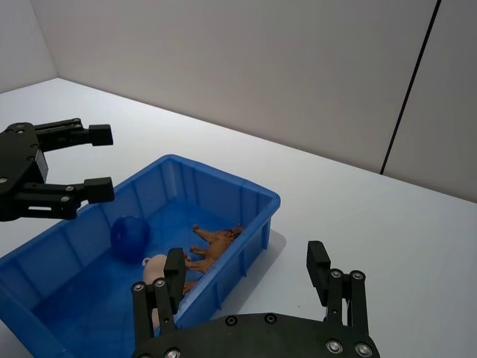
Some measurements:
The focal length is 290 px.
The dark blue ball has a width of 0.04 metres.
